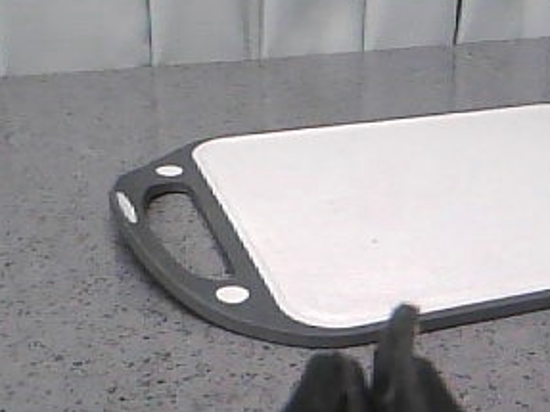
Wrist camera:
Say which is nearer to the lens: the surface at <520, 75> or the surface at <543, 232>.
surface at <543, 232>

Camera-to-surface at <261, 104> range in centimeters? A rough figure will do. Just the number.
70

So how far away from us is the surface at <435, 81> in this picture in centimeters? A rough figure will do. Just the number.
76

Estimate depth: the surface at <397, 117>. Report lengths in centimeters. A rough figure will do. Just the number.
68

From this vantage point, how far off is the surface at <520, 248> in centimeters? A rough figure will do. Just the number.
48

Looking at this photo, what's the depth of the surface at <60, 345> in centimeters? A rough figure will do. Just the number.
42

